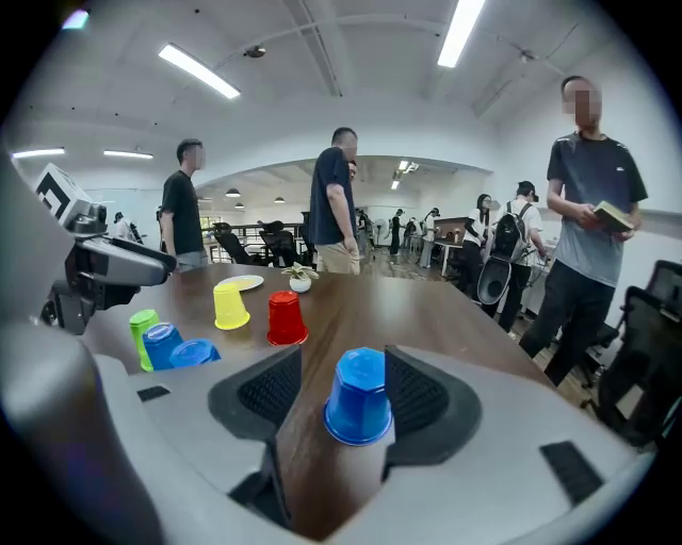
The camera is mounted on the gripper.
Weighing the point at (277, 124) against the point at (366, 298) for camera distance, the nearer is the point at (366, 298).
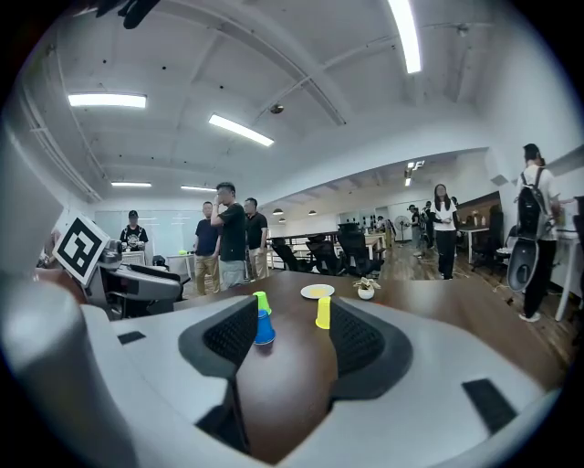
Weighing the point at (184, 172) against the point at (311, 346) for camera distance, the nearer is the point at (311, 346).
